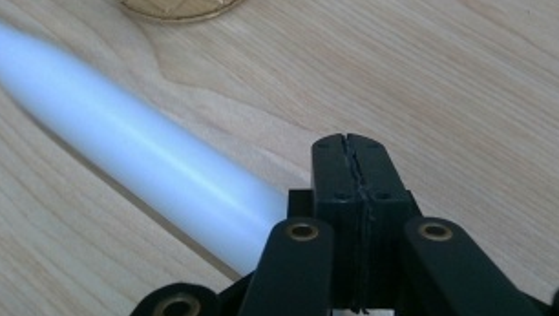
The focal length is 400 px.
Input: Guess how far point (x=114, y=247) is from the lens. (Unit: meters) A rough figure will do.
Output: I'd say 0.13 meters.
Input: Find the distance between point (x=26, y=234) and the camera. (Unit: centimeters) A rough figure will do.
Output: Depth: 13 centimeters.
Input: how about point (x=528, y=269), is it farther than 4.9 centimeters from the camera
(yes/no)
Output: yes
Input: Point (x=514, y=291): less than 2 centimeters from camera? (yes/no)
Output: no
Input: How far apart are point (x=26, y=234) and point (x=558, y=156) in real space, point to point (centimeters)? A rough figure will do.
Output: Around 18 centimeters.
